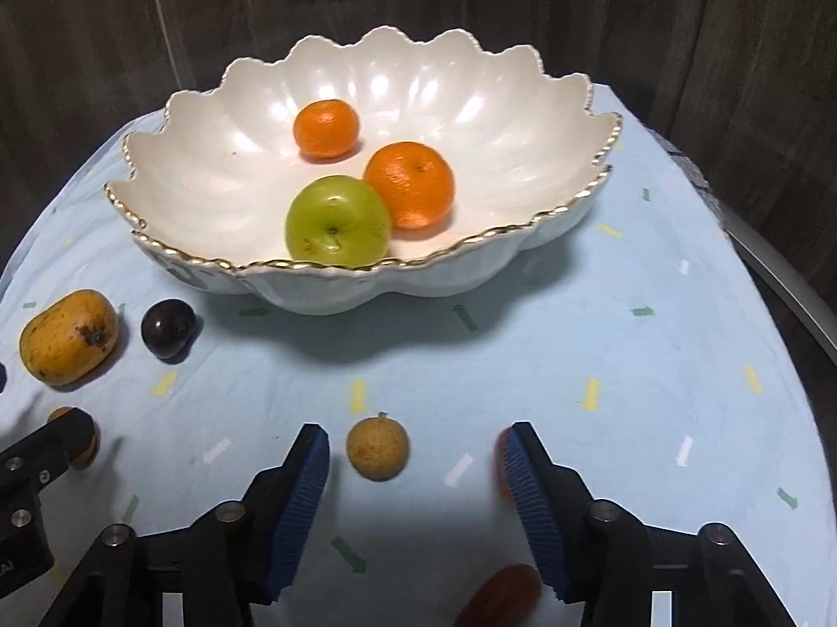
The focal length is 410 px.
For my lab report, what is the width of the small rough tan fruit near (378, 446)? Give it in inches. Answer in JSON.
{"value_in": 1}
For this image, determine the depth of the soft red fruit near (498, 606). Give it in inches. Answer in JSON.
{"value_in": 4}
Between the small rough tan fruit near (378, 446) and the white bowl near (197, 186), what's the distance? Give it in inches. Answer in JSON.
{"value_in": 8}
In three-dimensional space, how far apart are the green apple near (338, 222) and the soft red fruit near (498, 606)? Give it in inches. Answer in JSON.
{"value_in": 6}
